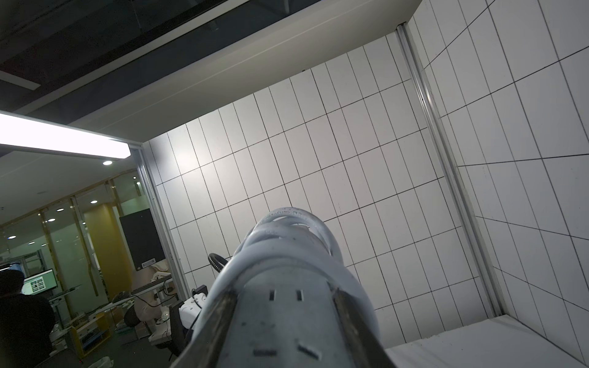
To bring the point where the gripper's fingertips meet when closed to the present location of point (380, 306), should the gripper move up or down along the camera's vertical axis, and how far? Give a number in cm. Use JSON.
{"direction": "down", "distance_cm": 35.0}

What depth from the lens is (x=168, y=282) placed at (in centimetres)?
91.4

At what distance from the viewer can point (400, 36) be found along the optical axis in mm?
687

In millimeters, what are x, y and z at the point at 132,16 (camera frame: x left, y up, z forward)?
(1272, 1297, 1702)

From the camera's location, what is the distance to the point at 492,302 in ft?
2.17

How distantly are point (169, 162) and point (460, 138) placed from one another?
0.97m

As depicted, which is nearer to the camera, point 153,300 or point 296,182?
point 296,182

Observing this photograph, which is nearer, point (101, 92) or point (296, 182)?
point (296, 182)

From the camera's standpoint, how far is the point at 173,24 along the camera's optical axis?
1.49 metres

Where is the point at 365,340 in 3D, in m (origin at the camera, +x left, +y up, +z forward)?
(-0.026, -0.047, 0.067)

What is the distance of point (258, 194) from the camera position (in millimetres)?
752

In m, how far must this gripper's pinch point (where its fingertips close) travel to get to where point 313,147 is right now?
0.67

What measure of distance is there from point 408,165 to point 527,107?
0.31 meters

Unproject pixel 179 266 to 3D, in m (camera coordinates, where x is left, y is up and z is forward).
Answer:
(0.401, -0.291, 0.774)

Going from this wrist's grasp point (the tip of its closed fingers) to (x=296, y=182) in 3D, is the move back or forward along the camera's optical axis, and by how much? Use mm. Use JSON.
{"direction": "forward", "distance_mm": 645}

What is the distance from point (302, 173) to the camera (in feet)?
2.42

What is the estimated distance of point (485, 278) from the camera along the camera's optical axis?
0.66m

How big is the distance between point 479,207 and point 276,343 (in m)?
0.81

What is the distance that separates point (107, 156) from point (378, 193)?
0.87 m

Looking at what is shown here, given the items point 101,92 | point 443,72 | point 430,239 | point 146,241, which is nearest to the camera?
point 443,72

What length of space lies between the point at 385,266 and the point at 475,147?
1.408ft

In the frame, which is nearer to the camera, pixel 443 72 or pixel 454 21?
pixel 454 21

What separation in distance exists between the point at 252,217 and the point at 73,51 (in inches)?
89.10

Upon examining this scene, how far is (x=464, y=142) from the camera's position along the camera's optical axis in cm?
60.5

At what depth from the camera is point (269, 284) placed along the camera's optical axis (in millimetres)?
89

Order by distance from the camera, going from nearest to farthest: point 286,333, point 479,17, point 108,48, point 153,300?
1. point 286,333
2. point 479,17
3. point 153,300
4. point 108,48

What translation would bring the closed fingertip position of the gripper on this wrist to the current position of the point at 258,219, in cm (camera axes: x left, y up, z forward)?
(10.3, -6.9, 65.8)
